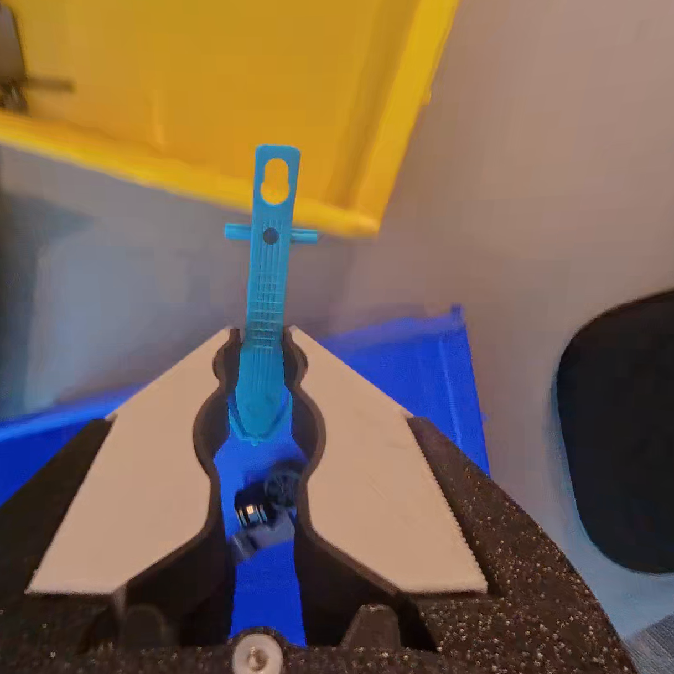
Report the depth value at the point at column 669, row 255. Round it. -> 29 centimetres
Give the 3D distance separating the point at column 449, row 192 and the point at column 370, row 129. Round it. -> 6 centimetres
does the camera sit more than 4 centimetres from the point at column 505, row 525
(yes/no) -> Yes
